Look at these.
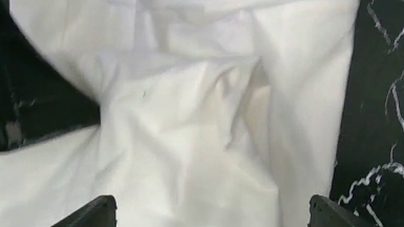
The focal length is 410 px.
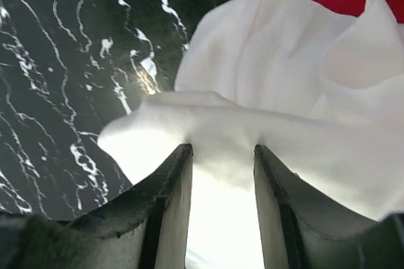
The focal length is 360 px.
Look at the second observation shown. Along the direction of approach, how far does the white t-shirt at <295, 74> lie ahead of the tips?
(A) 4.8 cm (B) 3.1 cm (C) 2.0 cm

A

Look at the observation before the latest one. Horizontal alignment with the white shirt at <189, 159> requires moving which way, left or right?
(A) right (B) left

B

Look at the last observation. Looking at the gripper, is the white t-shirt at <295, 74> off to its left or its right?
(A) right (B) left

A

